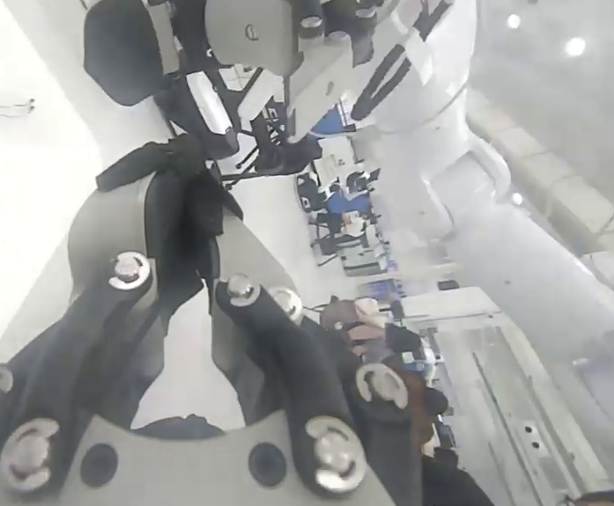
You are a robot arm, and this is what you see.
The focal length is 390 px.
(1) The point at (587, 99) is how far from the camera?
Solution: approximately 534.5 centimetres
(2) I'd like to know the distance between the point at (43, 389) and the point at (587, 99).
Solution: approximately 639.8 centimetres
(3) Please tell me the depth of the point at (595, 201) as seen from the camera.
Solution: approximately 573.3 centimetres
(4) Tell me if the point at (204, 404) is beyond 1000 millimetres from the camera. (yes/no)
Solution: yes
